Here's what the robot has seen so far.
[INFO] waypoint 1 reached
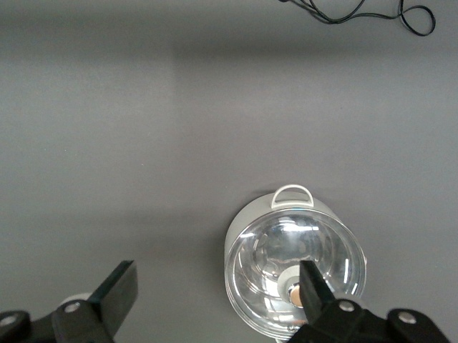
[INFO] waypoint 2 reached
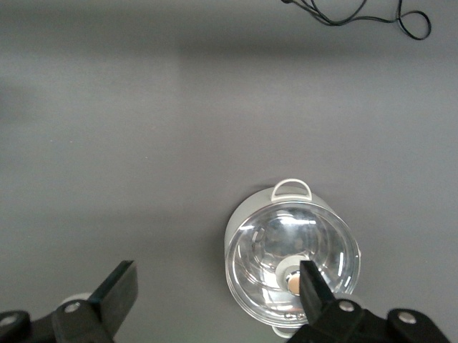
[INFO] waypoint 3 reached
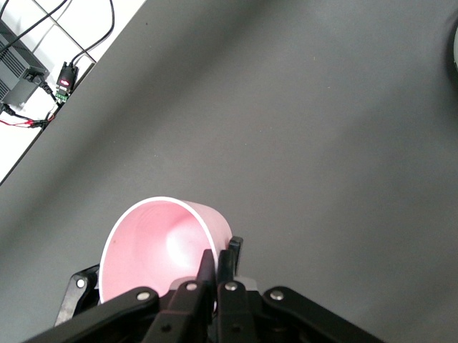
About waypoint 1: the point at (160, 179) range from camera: 0.581 m.
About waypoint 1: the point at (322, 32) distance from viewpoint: 0.540 m.
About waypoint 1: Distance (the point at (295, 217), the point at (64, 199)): 0.484 m.
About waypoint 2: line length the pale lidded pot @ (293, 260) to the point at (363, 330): 0.377 m.
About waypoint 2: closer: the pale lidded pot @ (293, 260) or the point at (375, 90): The pale lidded pot @ (293, 260).
